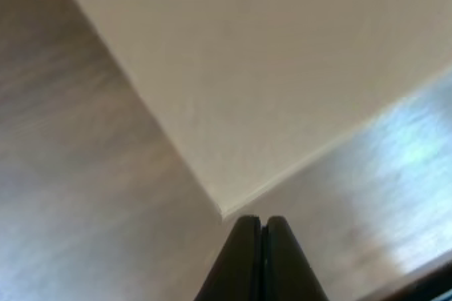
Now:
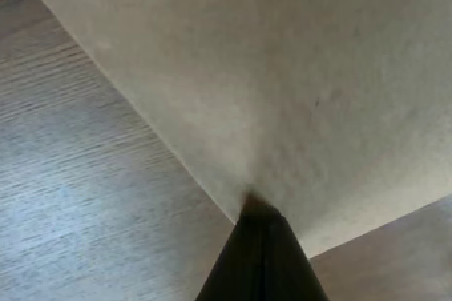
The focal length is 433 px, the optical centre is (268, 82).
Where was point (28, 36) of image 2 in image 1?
[58, 100]
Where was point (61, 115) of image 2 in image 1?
[75, 151]
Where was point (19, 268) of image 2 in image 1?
[34, 276]
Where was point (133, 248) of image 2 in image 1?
[121, 250]
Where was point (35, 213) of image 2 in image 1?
[50, 228]
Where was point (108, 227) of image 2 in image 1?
[103, 234]
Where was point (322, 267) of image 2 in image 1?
hidden
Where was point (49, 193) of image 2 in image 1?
[62, 211]
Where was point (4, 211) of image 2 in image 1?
[28, 228]
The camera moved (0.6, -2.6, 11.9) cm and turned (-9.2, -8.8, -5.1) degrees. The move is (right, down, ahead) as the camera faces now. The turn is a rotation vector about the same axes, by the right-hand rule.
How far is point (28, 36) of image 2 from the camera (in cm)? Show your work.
Match in image 1: (58, 100)
Lens distortion: small
Corrected for the turn = (58, 100) rotated by (9.2, 8.8, 5.1) degrees = (136, 16)
Shift in x = 136 - 28 = 108 px
Pixels from centre = 136 - 268 = -132 px
Depth = (focal length * move right - pixels from centre * move ahead) / shift = (433 * 0.6 - (-132) * 11.9) / 108 = (259.8 - (-1570.8)) / 108 = 1830.6 / 108 = 16.9 cm
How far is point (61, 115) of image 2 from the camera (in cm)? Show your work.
Match in image 1: (75, 151)
Lens distortion: small
Corrected for the turn = (75, 151) rotated by (9.2, 8.8, 5.1) degrees = (150, 66)
Shift in x = 150 - 61 = 89 px
Pixels from centre = 150 - 268 = -118 px
Depth = (focal length * move right - pixels from centre * move ahead) / shift = (433 * 0.6 - (-118) * 11.9) / 89 = (259.8 - (-1404.2)) / 89 = 1664 / 89 = 18.7 cm
